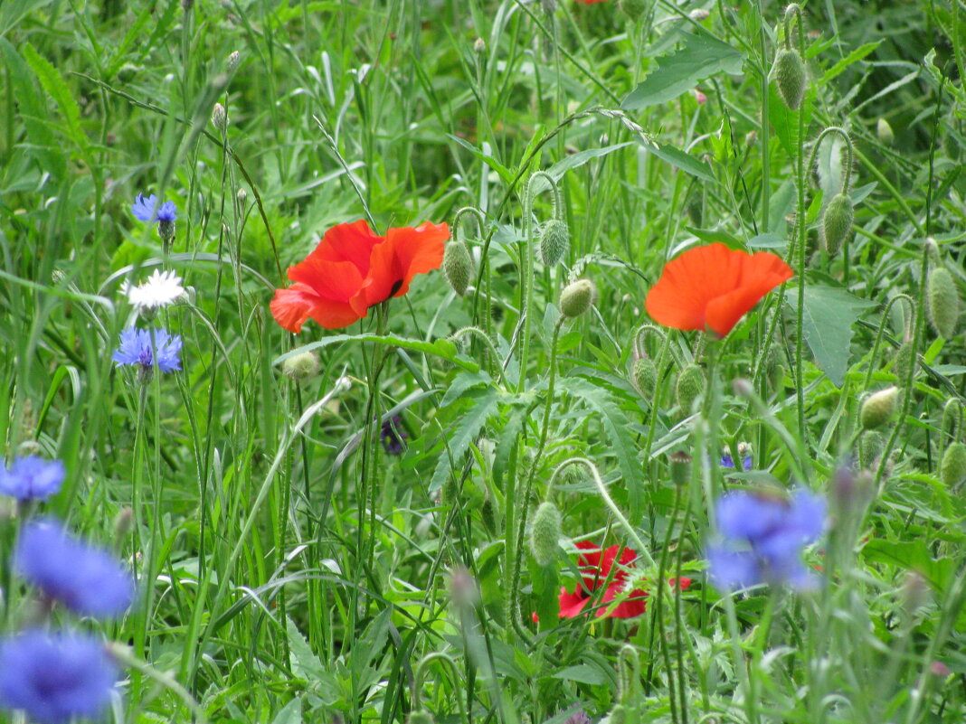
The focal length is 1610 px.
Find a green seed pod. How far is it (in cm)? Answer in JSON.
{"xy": [544, 533], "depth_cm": 54.6}
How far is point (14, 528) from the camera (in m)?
0.435
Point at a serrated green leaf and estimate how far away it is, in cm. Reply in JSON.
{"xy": [684, 70], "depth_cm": 63.2}
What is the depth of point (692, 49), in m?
0.636
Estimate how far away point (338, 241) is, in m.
0.641
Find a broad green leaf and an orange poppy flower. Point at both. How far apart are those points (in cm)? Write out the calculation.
Broad green leaf: at (614, 436), depth ≈ 56.7 cm
Orange poppy flower: at (355, 273), depth ≈ 61.9 cm
Gap across the image ≈ 11.2 cm
Depth gap = 61.9 − 56.7 = 5.2 cm
Distance = √(gap across the image² + depth gap²) = √(11.2² + 5.2²) = 12.3 cm
